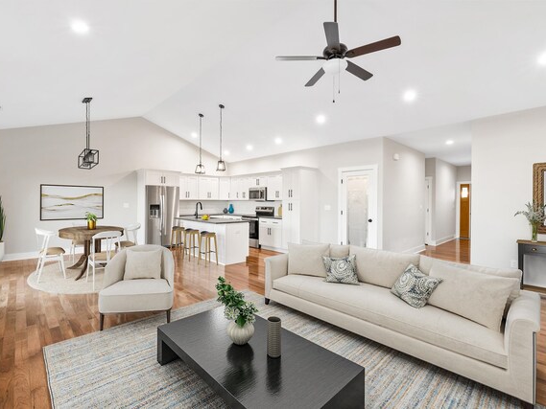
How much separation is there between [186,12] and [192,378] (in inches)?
138

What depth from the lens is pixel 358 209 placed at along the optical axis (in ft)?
20.8

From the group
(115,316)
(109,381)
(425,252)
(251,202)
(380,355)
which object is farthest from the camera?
(251,202)

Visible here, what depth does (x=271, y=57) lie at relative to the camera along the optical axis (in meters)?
4.28

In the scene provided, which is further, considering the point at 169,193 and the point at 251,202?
the point at 251,202

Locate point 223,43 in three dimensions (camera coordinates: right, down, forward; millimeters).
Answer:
(-702, -2270, 3889)

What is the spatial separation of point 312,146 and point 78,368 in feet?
20.3

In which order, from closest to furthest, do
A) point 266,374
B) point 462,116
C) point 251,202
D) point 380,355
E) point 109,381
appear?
1. point 266,374
2. point 109,381
3. point 380,355
4. point 462,116
5. point 251,202

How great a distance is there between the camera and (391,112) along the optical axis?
197 inches

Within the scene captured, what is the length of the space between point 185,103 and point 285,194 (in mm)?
3206

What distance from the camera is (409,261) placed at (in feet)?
9.71

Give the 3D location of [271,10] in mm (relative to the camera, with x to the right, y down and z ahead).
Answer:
(-22, -2293, 3254)

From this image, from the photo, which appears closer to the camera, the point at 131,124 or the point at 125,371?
the point at 125,371

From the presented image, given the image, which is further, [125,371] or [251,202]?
[251,202]

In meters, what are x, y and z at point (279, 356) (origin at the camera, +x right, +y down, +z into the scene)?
(0.05, 1.03, 1.87)

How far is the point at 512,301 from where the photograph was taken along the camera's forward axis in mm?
2244

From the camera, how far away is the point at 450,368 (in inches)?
82.7

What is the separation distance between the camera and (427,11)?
298 cm

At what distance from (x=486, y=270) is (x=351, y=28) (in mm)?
3088

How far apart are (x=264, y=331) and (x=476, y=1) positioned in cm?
373

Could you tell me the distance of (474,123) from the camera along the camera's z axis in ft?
15.6

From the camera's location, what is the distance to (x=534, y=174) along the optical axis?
4.20m

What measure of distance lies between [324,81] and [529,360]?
4123 millimetres
